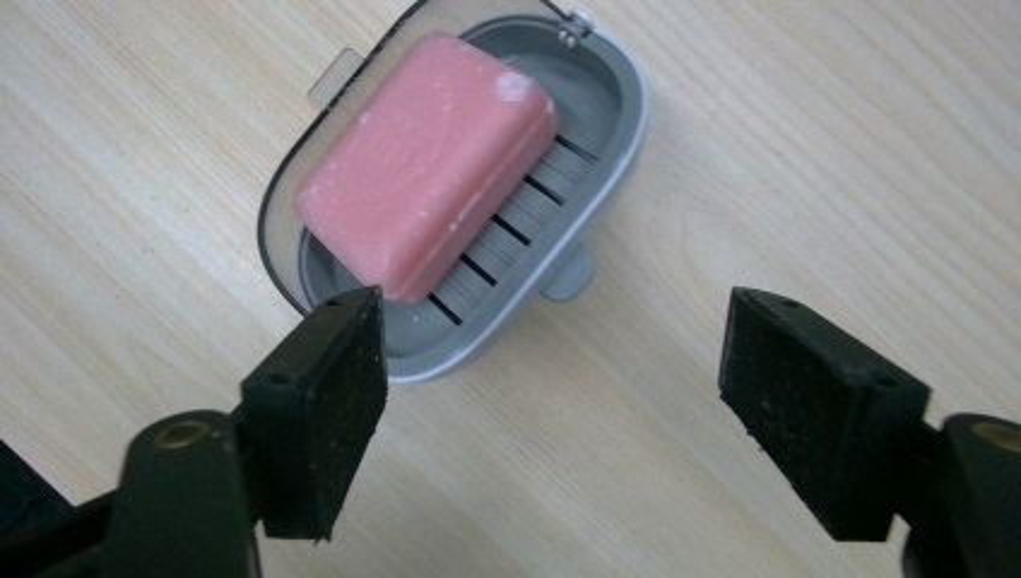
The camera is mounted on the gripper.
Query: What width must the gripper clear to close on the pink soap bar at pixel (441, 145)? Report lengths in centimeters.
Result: 5.2cm
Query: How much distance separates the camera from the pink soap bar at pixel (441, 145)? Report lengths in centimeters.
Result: 15.5cm
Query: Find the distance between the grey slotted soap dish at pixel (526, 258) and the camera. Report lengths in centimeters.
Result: 16.7cm
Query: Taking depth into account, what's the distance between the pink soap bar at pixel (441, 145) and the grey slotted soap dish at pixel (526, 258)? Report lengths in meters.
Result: 0.043m
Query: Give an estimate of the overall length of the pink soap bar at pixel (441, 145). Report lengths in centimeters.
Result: 7.6cm
